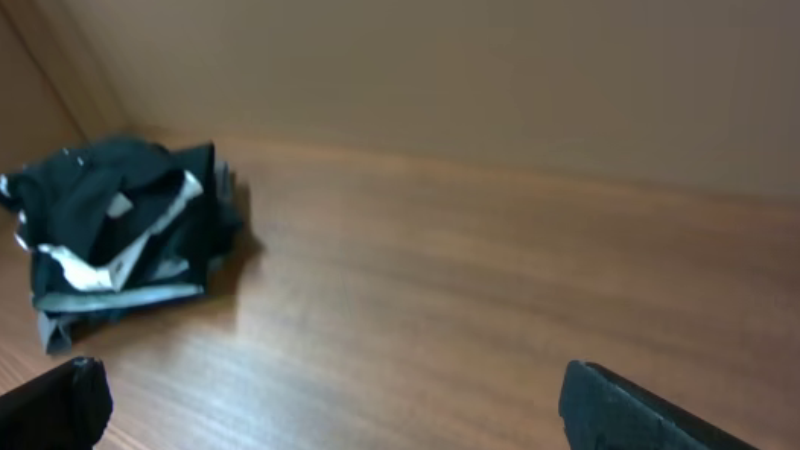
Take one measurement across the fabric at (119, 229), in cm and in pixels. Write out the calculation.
Real size ≈ 26.3 cm
Edge pixels: (32, 259), (229, 192)
Apparent size = √((229 − 32)² + (259 − 192)²) = 208 px
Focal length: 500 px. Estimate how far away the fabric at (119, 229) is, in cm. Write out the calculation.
Distance = focal length × real size ÷ apparent size = 500 × 26.3 ÷ 208 = 63.2 cm
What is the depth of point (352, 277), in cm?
61.1
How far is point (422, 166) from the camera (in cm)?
73.5
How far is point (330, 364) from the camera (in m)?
0.529
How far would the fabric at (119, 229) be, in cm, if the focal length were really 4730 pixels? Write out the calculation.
Distance = focal length × real size ÷ apparent size = 4730 × 26.3 ÷ 208 = 598.1 cm
